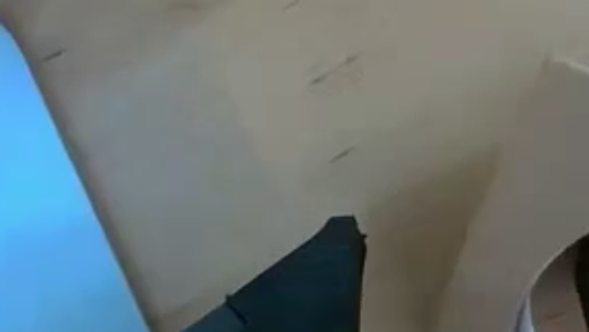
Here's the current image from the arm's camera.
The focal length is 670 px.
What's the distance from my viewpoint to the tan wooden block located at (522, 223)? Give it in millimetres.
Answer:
93 mm.
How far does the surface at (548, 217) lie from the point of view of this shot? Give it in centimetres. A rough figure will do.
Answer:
9 cm.
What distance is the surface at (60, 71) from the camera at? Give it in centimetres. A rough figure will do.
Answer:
15 cm.
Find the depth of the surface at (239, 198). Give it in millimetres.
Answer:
131 mm.
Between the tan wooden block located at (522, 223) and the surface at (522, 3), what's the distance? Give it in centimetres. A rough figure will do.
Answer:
4 cm.
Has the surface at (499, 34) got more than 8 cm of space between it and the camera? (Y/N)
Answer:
Y.
